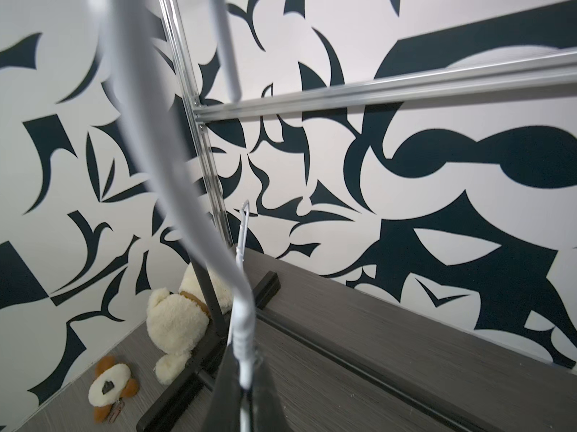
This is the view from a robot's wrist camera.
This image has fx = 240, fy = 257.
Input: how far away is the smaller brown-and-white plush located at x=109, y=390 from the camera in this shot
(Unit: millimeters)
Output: 402 millimeters from the camera.
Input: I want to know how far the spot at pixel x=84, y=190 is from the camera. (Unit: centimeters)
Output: It's 46.0 centimeters away.
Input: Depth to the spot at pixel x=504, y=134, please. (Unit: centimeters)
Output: 37.5 centimeters.
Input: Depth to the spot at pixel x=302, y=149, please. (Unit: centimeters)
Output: I'd say 54.0 centimeters.
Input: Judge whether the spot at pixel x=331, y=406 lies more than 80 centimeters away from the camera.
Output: No
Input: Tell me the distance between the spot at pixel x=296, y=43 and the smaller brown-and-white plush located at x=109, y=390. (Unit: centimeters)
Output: My estimate is 68.5 centimeters.
